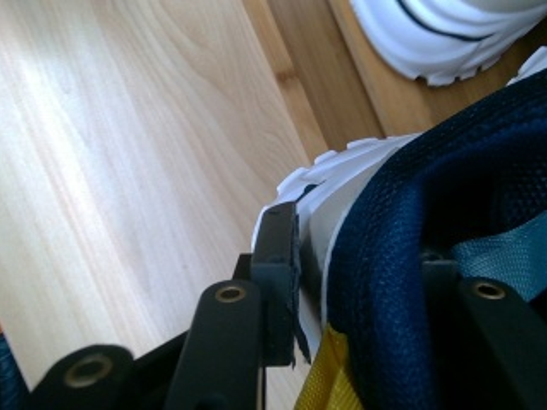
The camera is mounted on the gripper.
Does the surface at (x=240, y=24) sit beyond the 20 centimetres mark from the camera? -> yes
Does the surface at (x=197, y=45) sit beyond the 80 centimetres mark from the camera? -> no
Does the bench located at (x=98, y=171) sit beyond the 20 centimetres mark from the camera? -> yes
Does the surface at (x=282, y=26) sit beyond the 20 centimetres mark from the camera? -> yes
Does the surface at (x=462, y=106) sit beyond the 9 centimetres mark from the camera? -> yes
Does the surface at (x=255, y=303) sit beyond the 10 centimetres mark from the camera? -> no
